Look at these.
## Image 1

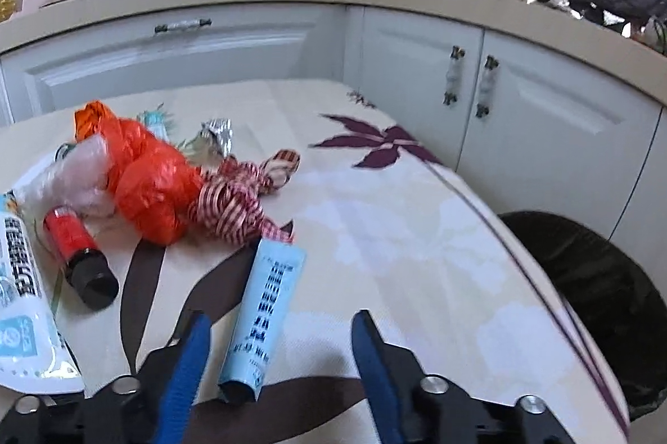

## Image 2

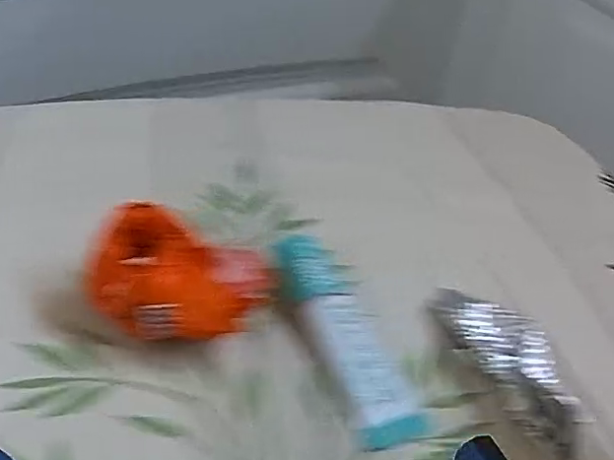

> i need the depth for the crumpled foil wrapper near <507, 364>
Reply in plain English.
Somewhere near 19.2 centimeters.
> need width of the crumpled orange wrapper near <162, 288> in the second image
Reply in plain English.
Just about 3.9 centimeters.
